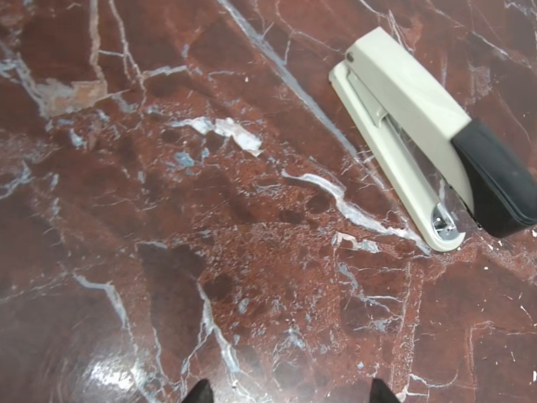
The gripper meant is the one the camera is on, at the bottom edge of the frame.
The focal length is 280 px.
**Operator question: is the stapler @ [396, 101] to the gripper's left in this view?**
no

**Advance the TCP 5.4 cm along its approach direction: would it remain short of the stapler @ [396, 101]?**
yes

